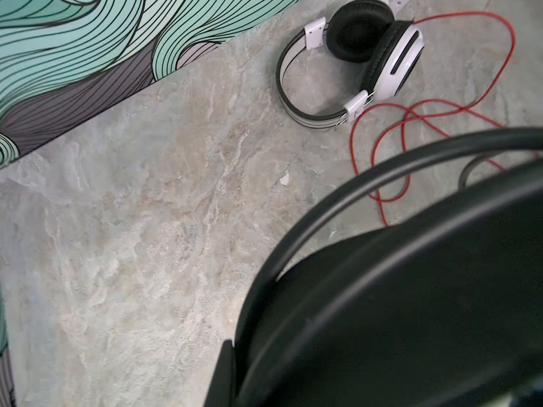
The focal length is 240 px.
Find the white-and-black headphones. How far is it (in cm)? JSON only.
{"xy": [365, 36], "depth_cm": 39.0}
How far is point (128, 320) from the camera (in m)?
0.403
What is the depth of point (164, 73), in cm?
52.8
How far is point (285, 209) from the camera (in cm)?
40.3
